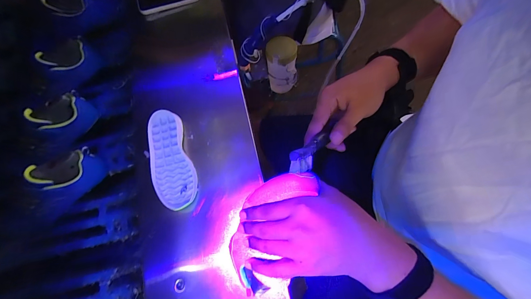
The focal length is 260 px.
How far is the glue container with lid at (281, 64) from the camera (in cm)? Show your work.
Edge pixels: (281, 35), (281, 93)
Physical size ≈ 14.7 cm
Size in pixels = 93 - 35 = 58 px
Depth = focal length · physical size / size in pixels = 260 · 14.7 / 58 = 65.9 cm
